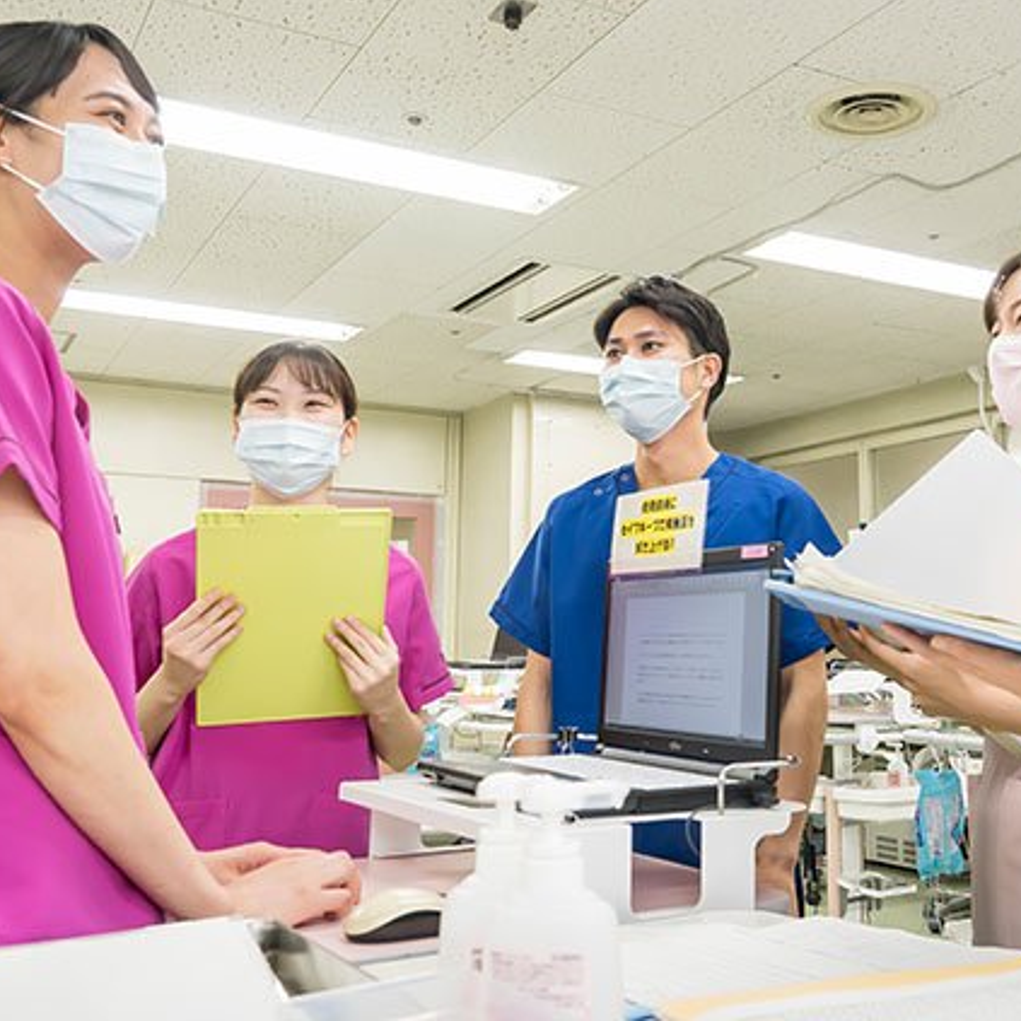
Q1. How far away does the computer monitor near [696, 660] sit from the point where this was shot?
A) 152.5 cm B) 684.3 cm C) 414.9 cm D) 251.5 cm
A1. A) 152.5 cm

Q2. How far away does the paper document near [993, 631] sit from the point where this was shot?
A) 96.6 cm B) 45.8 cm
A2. A) 96.6 cm

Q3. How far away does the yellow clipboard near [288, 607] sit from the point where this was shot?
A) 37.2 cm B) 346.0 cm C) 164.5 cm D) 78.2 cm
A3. C) 164.5 cm

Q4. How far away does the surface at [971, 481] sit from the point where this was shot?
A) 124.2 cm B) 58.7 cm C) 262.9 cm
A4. A) 124.2 cm

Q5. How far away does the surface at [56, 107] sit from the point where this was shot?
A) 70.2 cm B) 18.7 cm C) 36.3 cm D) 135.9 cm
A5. D) 135.9 cm

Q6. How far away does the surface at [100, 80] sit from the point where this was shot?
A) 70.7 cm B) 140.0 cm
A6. B) 140.0 cm

